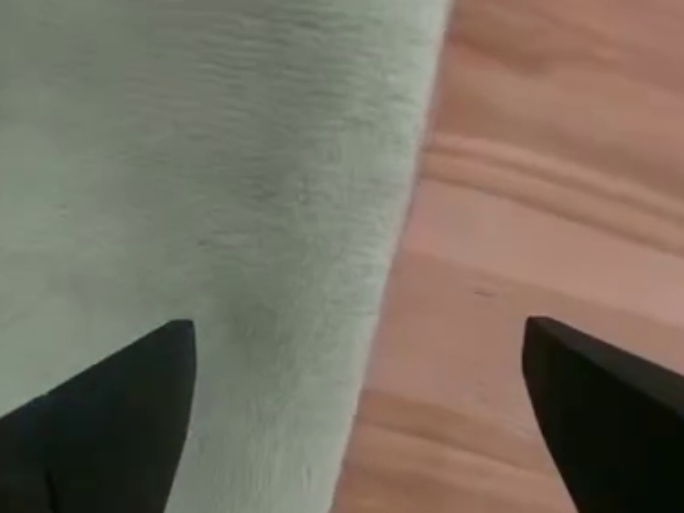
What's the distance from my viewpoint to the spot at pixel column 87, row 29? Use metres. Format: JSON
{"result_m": 0.138}

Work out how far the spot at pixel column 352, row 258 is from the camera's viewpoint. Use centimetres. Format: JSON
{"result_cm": 14.3}

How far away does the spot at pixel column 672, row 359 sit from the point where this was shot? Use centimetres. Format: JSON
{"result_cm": 14.2}

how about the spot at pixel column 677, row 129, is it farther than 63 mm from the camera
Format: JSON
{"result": true}

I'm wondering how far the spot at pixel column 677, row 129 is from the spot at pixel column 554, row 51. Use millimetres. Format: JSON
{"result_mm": 32}

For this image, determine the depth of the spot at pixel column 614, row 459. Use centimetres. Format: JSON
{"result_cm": 8.2}

